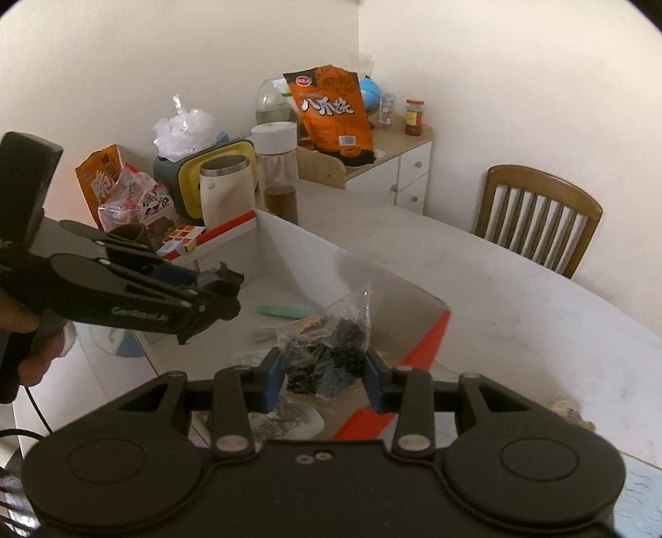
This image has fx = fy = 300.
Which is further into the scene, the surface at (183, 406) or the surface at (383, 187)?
The surface at (383, 187) is deeper.
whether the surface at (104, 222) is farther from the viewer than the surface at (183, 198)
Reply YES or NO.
NO
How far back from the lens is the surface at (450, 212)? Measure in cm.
116.1 cm from the camera.
